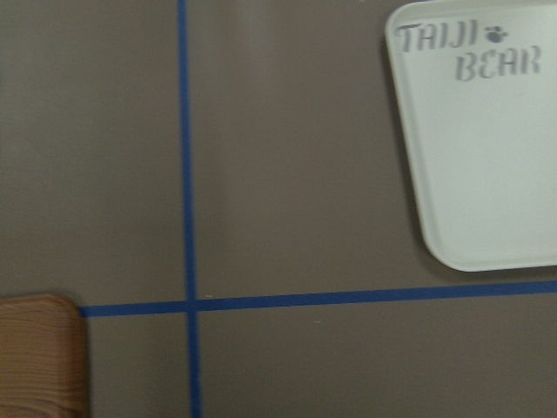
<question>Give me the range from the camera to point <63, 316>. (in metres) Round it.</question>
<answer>about 0.37 metres</answer>
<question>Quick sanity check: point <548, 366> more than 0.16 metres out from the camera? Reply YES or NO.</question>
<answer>YES</answer>
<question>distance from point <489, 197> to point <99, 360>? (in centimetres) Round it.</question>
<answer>about 38 centimetres</answer>
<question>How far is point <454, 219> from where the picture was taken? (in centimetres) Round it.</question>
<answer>about 36 centimetres</answer>
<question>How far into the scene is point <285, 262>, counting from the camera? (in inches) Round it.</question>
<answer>about 14 inches</answer>
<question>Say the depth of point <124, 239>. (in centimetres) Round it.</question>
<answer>about 39 centimetres</answer>
